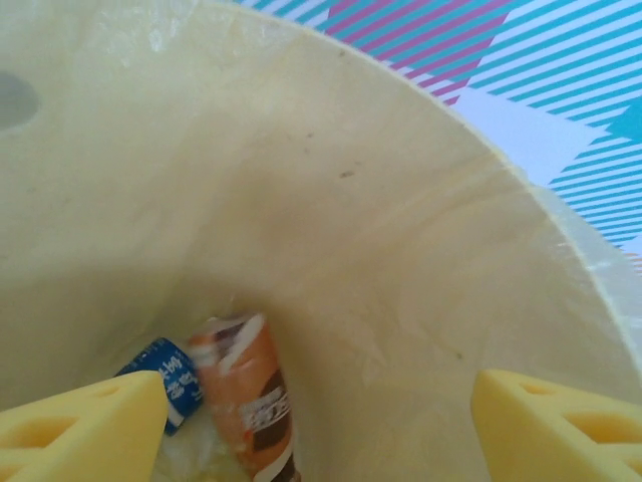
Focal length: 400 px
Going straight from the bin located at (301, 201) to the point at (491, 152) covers 10.3cm.
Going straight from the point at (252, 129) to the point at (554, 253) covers 13.7cm.
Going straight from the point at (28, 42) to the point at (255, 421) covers 24.4cm.
